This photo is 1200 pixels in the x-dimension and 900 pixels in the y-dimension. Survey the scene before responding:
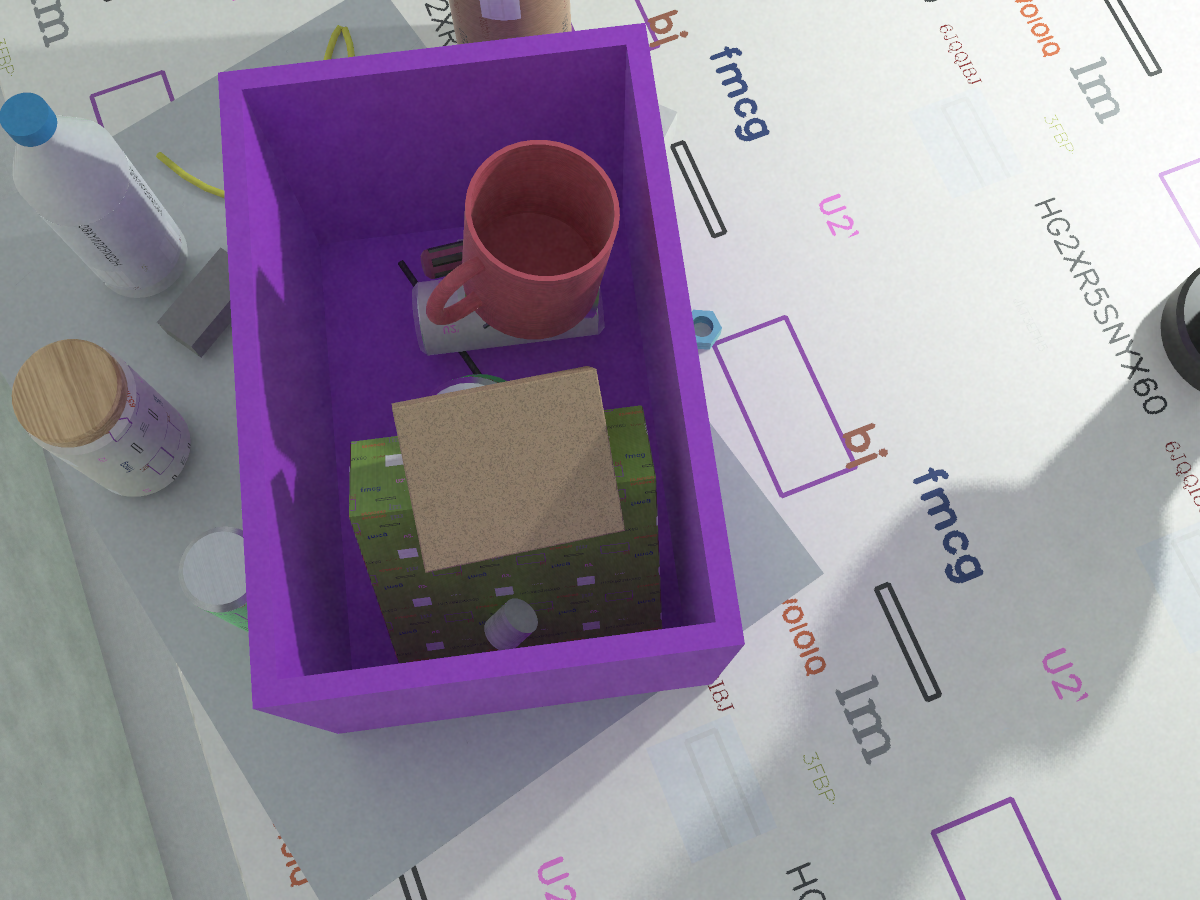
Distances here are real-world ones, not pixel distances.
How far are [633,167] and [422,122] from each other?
14.0cm

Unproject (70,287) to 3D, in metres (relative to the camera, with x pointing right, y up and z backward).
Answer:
(-0.402, 0.123, -0.971)

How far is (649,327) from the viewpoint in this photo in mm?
869

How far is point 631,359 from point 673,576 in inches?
6.51

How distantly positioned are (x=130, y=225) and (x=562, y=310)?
332mm

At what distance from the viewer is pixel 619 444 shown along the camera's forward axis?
2.492ft

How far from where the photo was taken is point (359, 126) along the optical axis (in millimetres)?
824

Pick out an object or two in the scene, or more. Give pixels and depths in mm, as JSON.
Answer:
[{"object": "mug", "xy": [532, 233], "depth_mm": 810}, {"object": "cylinder", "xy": [511, 624], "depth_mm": 798}]

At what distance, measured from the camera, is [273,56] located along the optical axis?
1.024m

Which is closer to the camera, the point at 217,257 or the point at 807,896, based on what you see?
the point at 807,896

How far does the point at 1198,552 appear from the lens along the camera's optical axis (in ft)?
2.990

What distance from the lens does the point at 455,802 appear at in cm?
86.7

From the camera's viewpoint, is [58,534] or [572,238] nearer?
[572,238]

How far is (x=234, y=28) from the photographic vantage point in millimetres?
1032

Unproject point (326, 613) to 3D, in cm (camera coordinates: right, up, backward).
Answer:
(-17.6, -10.5, -82.4)

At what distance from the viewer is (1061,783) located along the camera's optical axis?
86.8 cm

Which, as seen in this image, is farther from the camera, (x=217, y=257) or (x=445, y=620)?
(x=217, y=257)

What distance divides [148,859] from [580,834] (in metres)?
0.827
